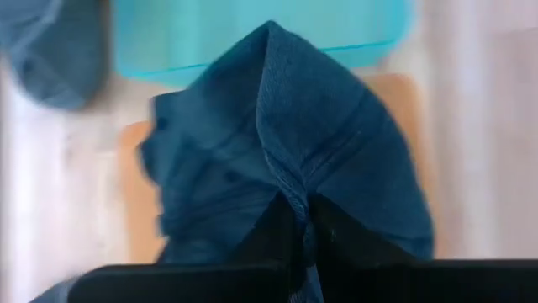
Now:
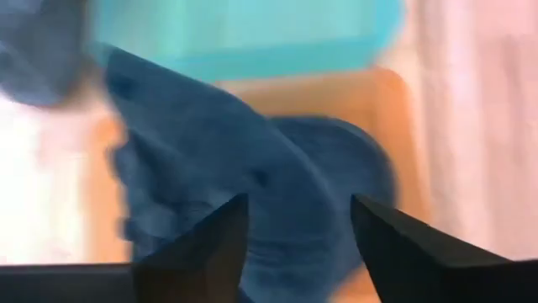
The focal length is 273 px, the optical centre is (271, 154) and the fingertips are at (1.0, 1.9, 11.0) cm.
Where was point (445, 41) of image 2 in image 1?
[453, 39]
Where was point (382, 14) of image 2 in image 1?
[392, 15]
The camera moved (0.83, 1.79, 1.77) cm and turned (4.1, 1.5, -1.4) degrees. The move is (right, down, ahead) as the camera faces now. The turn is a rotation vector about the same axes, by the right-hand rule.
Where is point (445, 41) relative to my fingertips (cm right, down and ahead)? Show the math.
In image 1: (453, 39)
Lens distortion: small
Corrected for the turn = (453, 39) rotated by (-4.1, -1.5, 1.4) degrees = (441, 67)
Shift in y = 67 - 41 = 26 px
Pixels from centre = 67 - 154 = -87 px
Depth = (focal length × move down - pixels from centre × move ahead) / shift = (273 × 1.79 - (-87) × 1.77) / 26 = (488.67 - (-153.99)) / 26 = 642.66 / 26 = 24.7 cm
Right of the camera ≈ 15.9 cm
Down from the camera ≈ -10.3 cm
From the fingertips = (right, down, depth) - fingertips = (15.9, -10.3, 24.7) - (1.0, 1.9, 11.0) = (14.9, -12.2, 13.7) cm
Would closing now pinch that exact spot? no
